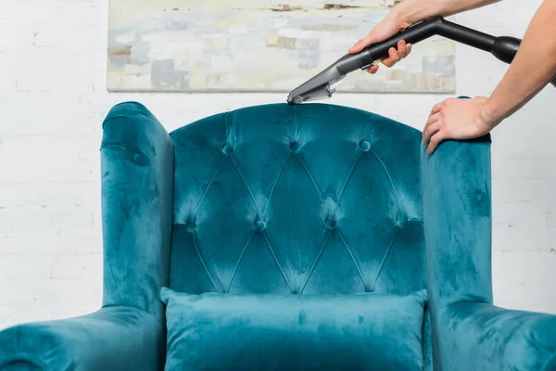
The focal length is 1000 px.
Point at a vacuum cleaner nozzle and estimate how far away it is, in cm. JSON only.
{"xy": [382, 48], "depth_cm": 194.3}
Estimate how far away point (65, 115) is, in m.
2.42
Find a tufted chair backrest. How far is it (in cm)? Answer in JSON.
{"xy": [297, 202], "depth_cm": 204.4}
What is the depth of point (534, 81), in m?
1.67
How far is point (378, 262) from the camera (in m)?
1.99
